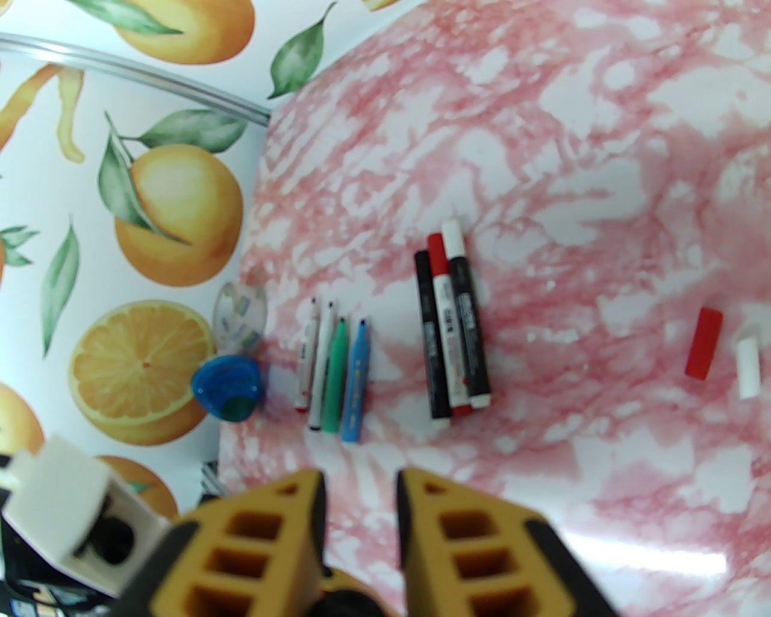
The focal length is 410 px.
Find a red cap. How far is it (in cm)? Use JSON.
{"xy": [440, 266], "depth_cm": 30.9}
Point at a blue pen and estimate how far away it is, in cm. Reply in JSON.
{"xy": [359, 352], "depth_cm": 37.1}
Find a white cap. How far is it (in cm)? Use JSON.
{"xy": [450, 230], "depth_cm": 30.9}
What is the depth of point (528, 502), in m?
0.222
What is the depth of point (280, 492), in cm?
7.6
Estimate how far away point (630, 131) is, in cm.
20.6
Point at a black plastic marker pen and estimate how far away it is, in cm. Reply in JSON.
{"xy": [477, 380], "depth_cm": 26.3}
